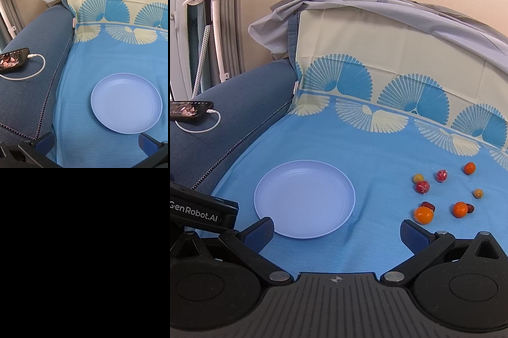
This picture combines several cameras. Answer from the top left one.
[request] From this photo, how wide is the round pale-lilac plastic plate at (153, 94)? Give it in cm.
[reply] I'd put it at 19.7 cm.
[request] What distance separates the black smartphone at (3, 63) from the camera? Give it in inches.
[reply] 9.3 in or so.
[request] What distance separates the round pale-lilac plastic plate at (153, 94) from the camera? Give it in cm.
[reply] I'd say 34.9 cm.
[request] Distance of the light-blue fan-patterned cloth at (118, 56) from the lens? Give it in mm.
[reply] 475 mm or so.
